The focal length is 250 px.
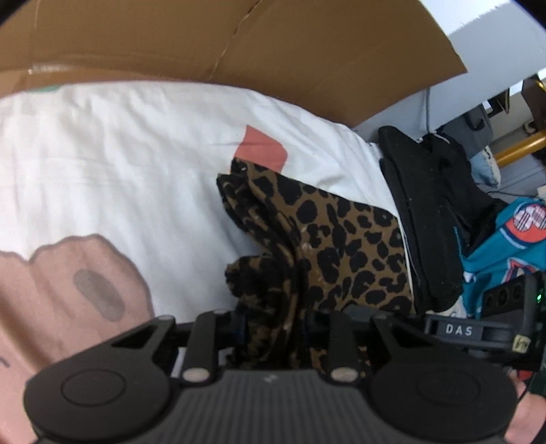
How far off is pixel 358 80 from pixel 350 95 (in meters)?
0.029

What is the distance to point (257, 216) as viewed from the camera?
15.4 centimetres

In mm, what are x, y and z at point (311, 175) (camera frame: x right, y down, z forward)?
(37, -62, 239)

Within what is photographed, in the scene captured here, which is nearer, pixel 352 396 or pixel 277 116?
pixel 352 396

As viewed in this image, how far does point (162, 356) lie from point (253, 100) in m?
0.248

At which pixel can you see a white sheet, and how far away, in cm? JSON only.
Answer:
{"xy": [119, 164], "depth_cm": 14.6}

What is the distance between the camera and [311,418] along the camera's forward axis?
0.043 m

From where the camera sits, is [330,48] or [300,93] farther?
[300,93]

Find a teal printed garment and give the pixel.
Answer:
[512, 246]

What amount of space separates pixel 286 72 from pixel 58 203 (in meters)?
0.250

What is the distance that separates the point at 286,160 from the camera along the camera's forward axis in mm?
229

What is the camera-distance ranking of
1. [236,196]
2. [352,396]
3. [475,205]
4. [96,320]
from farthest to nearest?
[475,205] > [236,196] > [96,320] > [352,396]

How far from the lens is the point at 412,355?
0.201ft

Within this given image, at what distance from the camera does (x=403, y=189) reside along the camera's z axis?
0.329 metres

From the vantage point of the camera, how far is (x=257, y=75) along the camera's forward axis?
0.234m

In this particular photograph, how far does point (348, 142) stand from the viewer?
29.3cm

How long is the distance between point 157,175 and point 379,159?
0.334 metres

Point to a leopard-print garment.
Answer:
(327, 246)

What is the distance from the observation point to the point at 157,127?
170 mm

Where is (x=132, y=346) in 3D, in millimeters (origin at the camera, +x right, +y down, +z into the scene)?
(-50, 38, 73)

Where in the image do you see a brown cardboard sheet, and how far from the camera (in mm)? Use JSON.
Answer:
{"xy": [238, 41], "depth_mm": 186}
